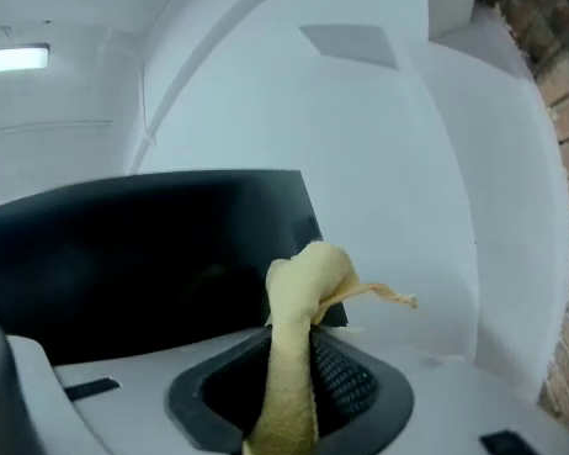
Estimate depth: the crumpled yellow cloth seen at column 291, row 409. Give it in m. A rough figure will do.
0.07 metres, roughly.
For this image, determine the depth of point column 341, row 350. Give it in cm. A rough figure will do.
It's 7 centimetres away.
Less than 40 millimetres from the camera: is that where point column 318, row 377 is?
No
